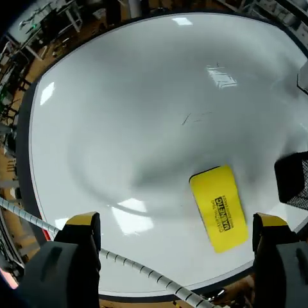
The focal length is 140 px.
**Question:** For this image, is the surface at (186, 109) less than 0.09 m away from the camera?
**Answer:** No.

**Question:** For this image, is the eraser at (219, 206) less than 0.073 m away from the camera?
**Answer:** No.

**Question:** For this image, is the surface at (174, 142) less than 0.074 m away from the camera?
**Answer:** No.

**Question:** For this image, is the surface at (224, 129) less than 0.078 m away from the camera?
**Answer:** No.

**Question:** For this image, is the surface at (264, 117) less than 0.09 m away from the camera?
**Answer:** No.

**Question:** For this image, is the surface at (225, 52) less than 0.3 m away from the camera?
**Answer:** Yes.

